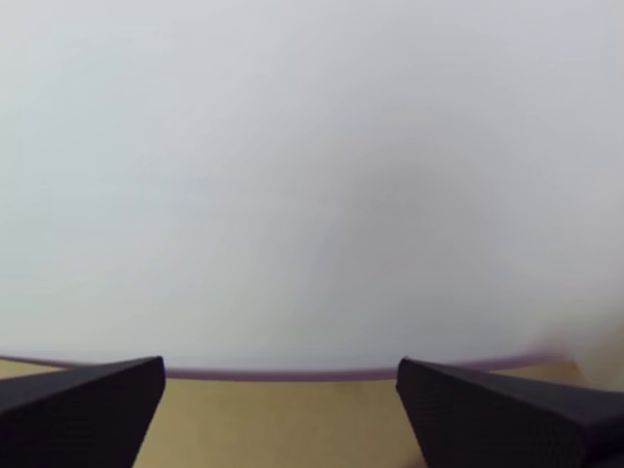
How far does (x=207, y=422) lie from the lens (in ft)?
1.42

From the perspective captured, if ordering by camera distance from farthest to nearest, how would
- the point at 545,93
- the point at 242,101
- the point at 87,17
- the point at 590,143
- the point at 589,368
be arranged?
the point at 589,368, the point at 590,143, the point at 545,93, the point at 242,101, the point at 87,17

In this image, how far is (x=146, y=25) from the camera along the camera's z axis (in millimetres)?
230

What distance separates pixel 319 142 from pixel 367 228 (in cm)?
11.5

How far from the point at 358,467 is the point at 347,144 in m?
0.40

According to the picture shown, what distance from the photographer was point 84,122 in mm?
261

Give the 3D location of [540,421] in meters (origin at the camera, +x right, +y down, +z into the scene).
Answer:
(0.036, 0.028, 0.049)

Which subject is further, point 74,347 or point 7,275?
point 74,347

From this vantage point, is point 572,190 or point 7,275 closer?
point 7,275

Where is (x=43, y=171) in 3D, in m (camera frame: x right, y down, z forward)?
(-0.223, -0.057, 0.273)

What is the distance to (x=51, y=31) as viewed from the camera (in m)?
0.21

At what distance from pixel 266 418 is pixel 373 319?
0.19 meters

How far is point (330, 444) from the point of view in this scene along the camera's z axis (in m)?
0.46

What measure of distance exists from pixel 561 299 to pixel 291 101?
2.070 ft

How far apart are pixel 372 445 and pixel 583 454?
0.51m

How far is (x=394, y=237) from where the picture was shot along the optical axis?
420mm

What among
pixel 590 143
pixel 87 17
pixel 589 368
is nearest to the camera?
pixel 87 17

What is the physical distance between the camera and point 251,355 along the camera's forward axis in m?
0.50

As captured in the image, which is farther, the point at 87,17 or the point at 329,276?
the point at 329,276

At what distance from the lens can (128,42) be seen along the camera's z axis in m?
0.23

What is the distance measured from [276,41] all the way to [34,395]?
27.2 cm

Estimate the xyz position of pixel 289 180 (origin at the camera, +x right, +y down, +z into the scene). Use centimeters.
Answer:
(-2.0, -4.7, 34.4)

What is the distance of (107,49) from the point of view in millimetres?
232
